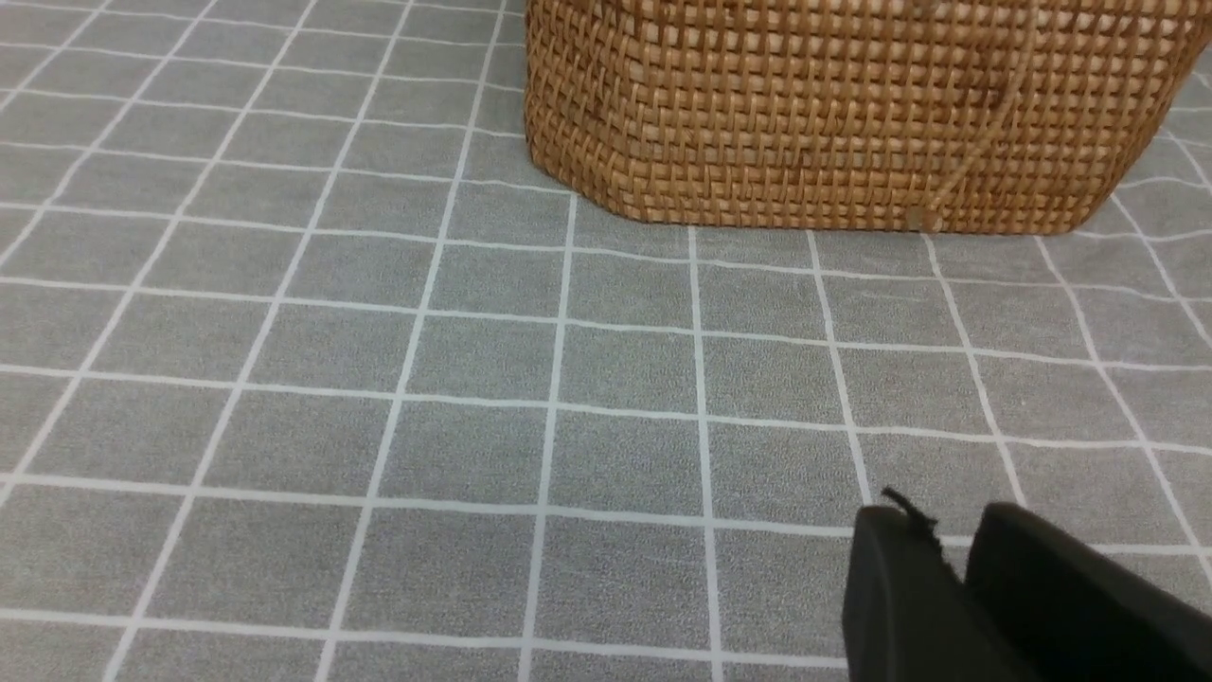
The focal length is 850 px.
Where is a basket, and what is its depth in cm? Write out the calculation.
Pixel: (853, 104)
Opposite edges: (525, 117), (1164, 117)
Span in the image = 1164 − 525 = 639 px
Real span ≈ 24.2 cm
Depth = focal length × real span / span in the image = 850 × 24.2 / 639 = 32.2 cm
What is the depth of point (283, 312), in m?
0.28
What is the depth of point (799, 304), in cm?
31.0
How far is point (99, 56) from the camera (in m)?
0.39
